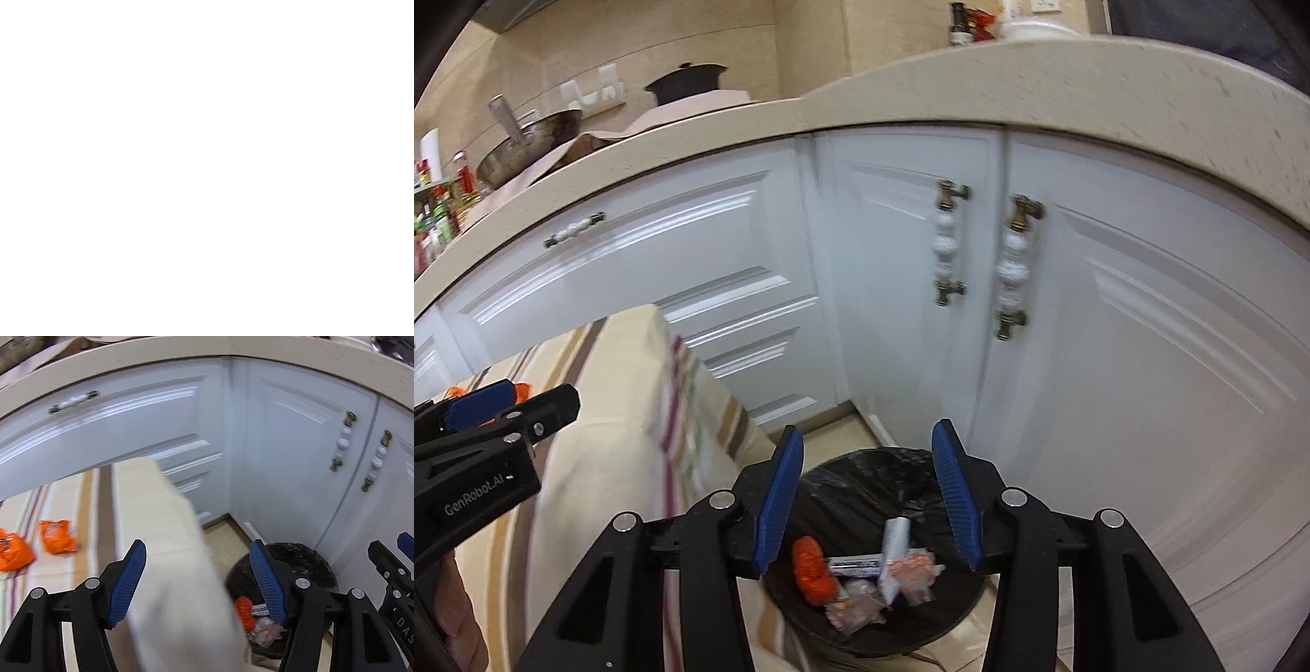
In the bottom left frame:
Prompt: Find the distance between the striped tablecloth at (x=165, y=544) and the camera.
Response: The depth is 21.4 centimeters.

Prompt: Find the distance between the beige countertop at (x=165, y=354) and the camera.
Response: The depth is 35.6 centimeters.

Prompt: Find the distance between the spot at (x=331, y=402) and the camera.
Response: The depth is 28.4 centimeters.

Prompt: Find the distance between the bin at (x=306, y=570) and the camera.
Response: The depth is 46.8 centimeters.

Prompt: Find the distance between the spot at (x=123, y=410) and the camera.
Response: The depth is 41.3 centimeters.

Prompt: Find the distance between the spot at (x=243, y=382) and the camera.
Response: The depth is 47.0 centimeters.

